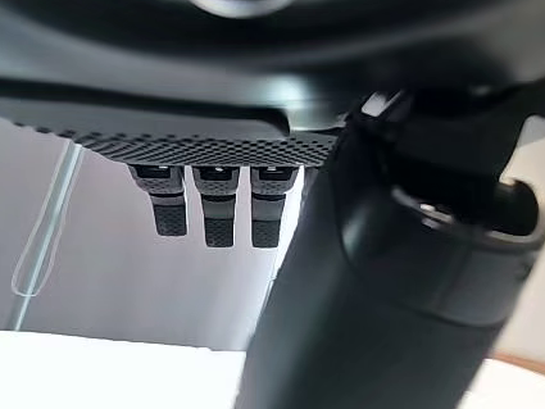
Tell me how far into the scene pixel (x=290, y=290) sits, measured from the camera. Answer: 6.2 centimeters.
Depth reading at pixel (x=393, y=231)? Answer: 5.3 centimeters.
How far is pixel (x=290, y=290) located from pixel (x=150, y=5)? Answer: 4.3 centimeters.
Less than 6 centimeters from the camera: is that where pixel (x=294, y=172) is? Answer: No.
What's the camera's distance to pixel (x=150, y=5)? Answer: 4.6 centimeters.
i need the depth for pixel (x=337, y=141) Answer: 6.3 centimeters.
